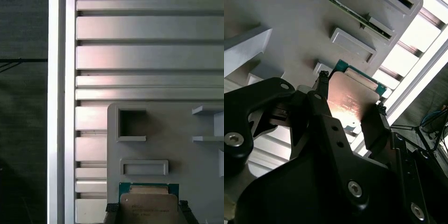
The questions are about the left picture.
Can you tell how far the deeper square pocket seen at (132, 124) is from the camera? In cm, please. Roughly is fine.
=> That's 27 cm.
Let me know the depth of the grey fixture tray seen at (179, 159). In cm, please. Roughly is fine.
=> It's roughly 26 cm from the lens.
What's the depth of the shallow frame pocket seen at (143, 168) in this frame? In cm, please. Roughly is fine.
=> Estimated at 25 cm.
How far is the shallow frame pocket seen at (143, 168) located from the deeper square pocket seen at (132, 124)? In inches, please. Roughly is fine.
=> About 2 in, straight-line.
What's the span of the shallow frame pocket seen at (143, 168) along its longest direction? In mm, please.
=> About 55 mm.
